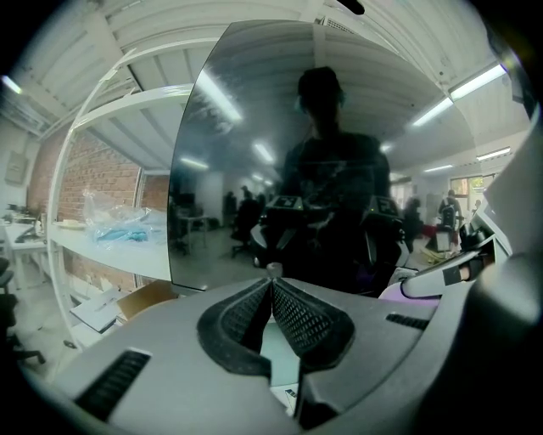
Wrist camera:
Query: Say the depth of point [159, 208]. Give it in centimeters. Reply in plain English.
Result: 77 cm or so.
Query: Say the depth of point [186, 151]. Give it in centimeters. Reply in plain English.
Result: 15 cm or so.
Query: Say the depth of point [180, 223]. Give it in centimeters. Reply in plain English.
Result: 16 cm or so.
